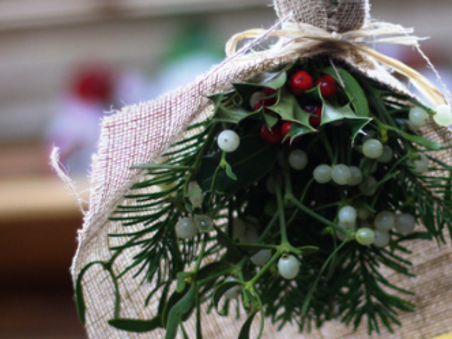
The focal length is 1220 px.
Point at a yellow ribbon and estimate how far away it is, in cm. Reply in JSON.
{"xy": [351, 41], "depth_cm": 64.9}
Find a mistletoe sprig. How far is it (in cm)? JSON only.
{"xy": [286, 210], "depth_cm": 64.7}
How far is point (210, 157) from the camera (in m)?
0.62
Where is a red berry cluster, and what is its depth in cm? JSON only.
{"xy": [308, 106], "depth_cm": 62.5}
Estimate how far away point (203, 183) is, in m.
0.62
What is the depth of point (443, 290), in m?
0.72
